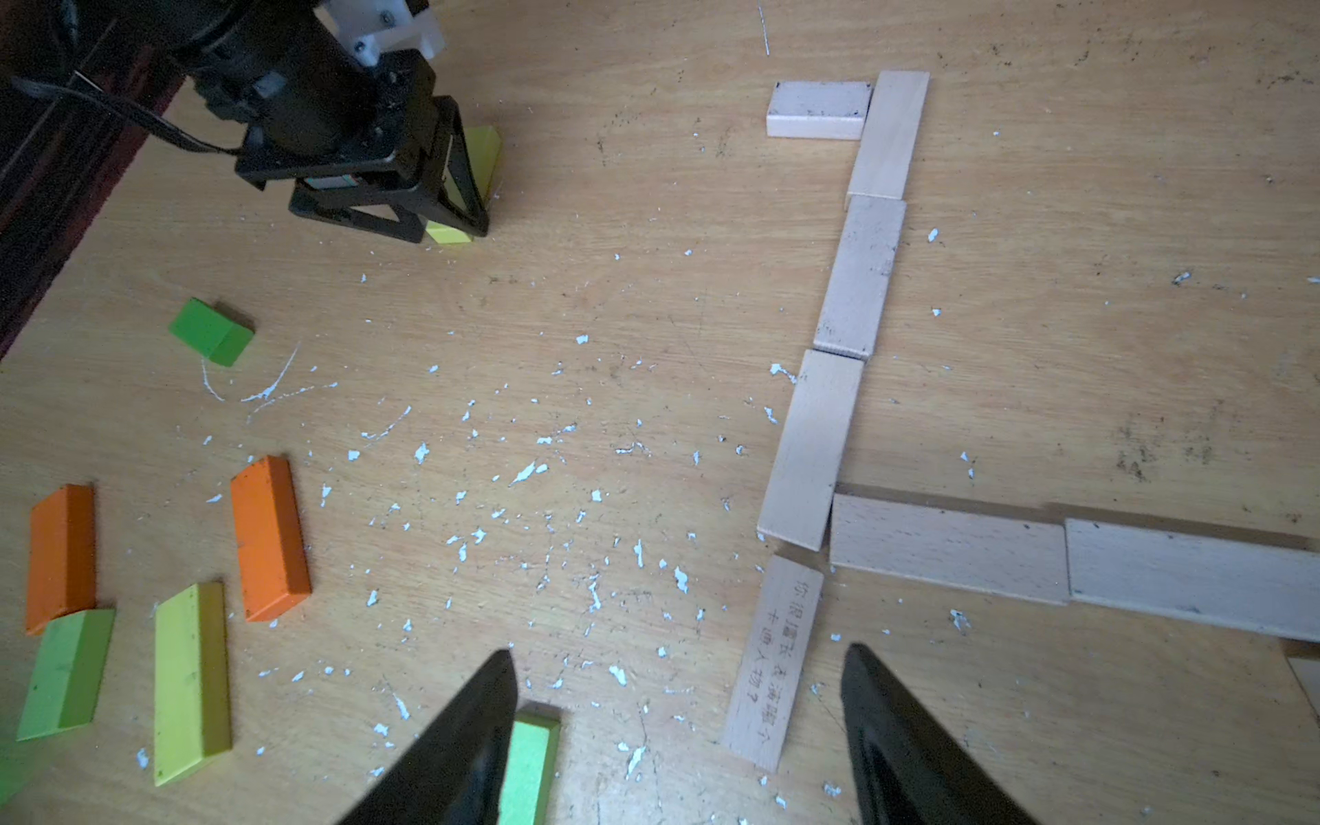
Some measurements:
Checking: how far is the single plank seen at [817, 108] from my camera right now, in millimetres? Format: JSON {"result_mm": 288}
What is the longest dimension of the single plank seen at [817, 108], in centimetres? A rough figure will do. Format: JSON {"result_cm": 6}
